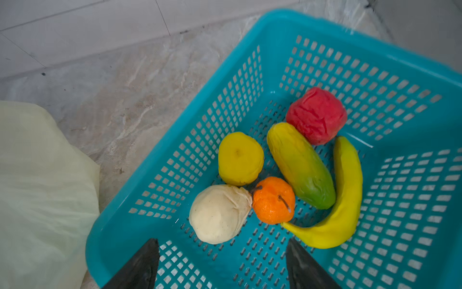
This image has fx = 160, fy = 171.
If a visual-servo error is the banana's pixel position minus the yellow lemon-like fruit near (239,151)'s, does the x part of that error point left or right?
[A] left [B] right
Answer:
[B]
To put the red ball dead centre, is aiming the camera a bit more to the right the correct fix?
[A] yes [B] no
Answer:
[A]
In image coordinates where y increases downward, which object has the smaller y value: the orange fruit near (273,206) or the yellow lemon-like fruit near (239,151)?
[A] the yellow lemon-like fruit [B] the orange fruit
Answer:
[A]
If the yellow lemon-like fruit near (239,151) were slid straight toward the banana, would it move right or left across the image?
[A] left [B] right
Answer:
[B]
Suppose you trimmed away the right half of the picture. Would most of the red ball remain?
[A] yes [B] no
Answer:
[B]
